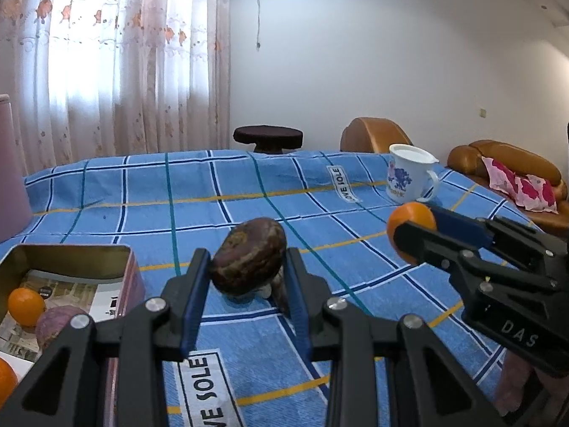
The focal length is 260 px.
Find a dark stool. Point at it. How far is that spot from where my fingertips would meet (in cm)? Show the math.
Where the fingertips would meet: at (245, 257), depth ≈ 13.1 cm
Dark stool: at (271, 140), depth ≈ 207.0 cm
Forward = object depth - fingertip depth = 207.0 - 13.1 = 193.9 cm
Right of the fingertips ≈ 20.4 cm
Down from the fingertips ≈ -43.9 cm
Total distance = √(forward² + right² + down²) = √(193.9² + 20.4² + (-43.9)²) = 199.9 cm
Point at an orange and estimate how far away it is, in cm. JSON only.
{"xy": [416, 213], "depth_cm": 13.3}
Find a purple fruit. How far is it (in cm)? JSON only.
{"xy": [55, 317], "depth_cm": 12.0}
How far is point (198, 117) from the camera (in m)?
2.06
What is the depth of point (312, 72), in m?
2.27
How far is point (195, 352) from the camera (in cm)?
16.3
